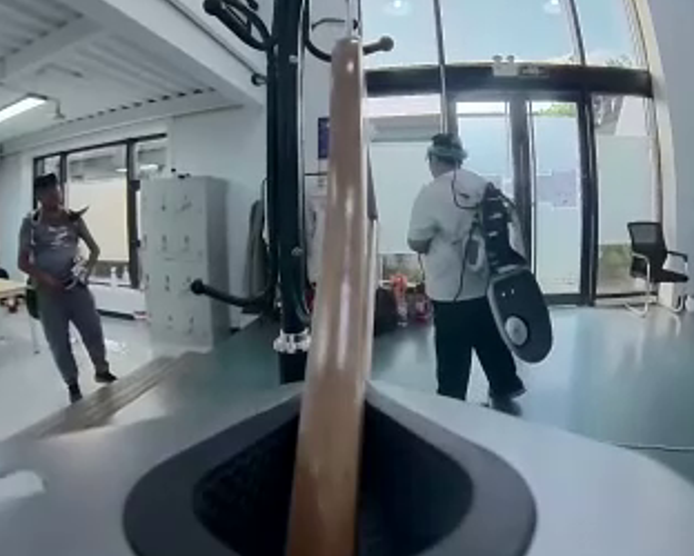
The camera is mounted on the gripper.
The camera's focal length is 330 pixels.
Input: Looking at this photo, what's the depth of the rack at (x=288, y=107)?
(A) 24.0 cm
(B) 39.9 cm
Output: B
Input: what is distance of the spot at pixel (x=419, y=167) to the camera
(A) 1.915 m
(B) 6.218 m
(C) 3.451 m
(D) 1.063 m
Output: C
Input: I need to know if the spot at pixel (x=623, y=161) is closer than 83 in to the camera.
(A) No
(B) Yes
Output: A
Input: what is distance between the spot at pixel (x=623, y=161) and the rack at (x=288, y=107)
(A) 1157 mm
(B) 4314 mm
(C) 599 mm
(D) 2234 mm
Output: B
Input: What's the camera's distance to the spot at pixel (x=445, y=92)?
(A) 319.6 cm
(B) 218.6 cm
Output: A
